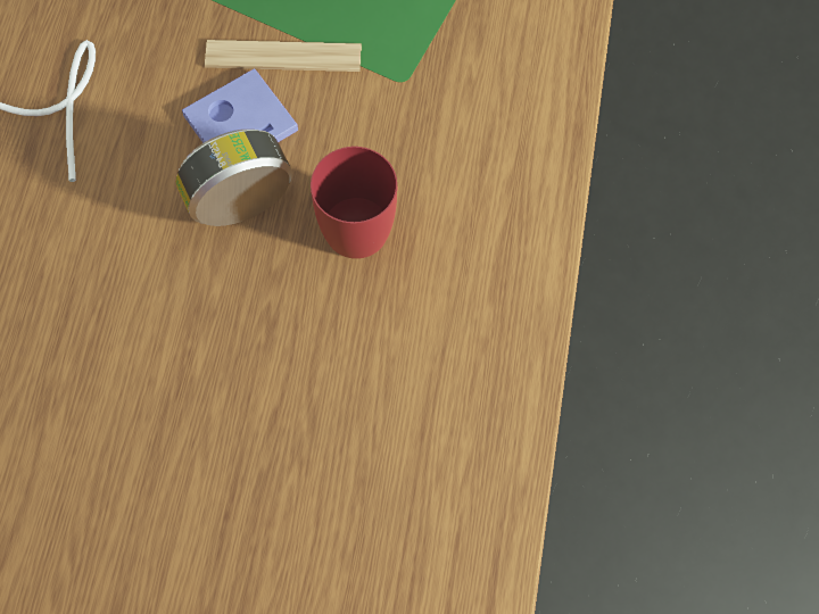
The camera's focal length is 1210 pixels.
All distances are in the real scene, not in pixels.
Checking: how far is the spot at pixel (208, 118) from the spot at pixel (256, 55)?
2.9 inches.
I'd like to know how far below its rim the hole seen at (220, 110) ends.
0.3 inches.
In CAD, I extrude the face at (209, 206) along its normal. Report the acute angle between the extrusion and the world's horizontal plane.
0°.
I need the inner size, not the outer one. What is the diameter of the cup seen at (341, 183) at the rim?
2.4 inches.
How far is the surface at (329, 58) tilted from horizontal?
0°.
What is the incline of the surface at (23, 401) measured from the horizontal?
0°.
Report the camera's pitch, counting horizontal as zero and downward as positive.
68°.
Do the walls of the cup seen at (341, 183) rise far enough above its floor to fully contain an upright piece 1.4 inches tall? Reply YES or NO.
YES.
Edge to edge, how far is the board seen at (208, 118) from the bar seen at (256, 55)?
0.2 inches.
